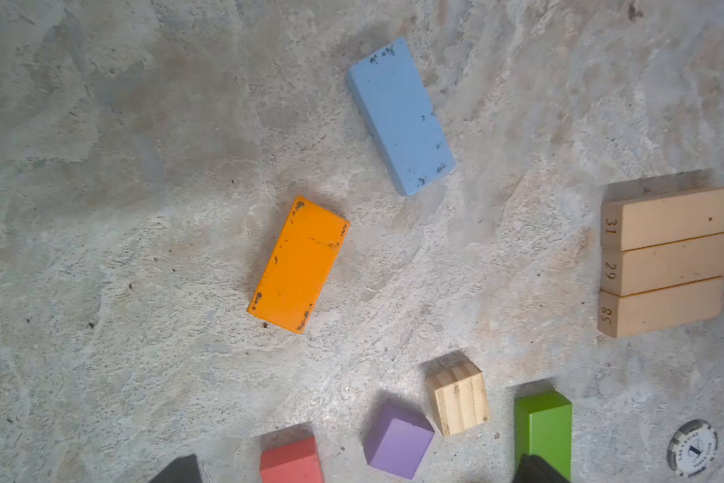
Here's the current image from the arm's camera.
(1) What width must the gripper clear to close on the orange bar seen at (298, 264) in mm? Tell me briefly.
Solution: Somewhere near 28 mm.
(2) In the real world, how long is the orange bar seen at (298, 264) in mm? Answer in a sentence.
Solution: My estimate is 57 mm.
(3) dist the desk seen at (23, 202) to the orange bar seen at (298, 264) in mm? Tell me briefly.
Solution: approx 123 mm
